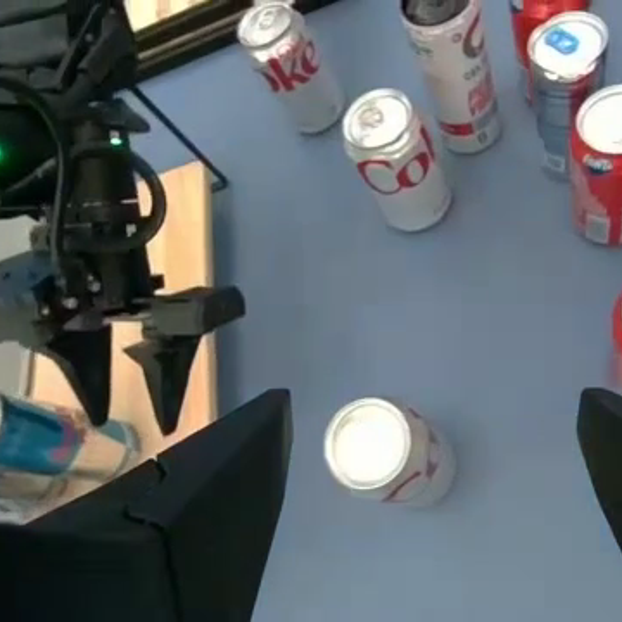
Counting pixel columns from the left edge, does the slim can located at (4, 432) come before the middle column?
yes

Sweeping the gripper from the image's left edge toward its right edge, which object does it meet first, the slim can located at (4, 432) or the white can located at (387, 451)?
the slim can

